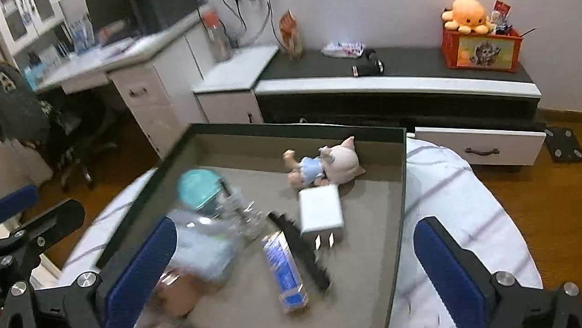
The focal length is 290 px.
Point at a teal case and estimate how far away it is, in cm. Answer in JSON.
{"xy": [199, 186], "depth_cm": 30.8}
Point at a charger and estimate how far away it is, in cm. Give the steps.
Location: (320, 208)
Edges: (299, 220), (341, 213)
Span in pixels = sqrt((341 - 299)^2 + (220 - 213)^2) = 43 px
Physical span ≈ 4.1 cm
Depth = focal length * physical span / span in pixels = 290 * 4.1 / 43 = 27.7 cm
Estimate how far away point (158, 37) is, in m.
1.042
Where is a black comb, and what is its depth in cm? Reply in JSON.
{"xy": [303, 254], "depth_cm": 23.9}
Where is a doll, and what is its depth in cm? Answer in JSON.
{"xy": [325, 167], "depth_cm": 29.9}
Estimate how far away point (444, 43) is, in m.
1.056
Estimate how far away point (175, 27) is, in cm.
109.7
